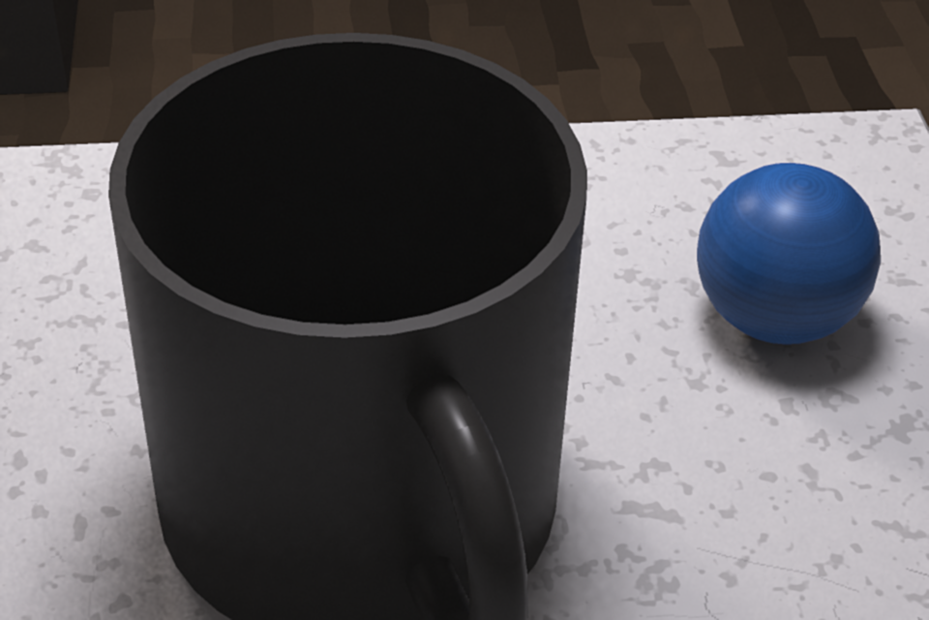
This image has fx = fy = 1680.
Prompt: quick check: the ball located at (789, 253) or the mug located at (346, 413) closer to cam?
Response: mug

Prompt: Looking at this photo, would you say pixel (773, 219) is nearer to the camera than pixel (139, 201)?
Response: no

Prompt: How do pixel (614, 69) and pixel (164, 95) compare, which is closer to the camera?
Response: pixel (164, 95)

Prompt: From the viewpoint of this shot, is pixel (80, 599) under 20 in away?
Response: yes

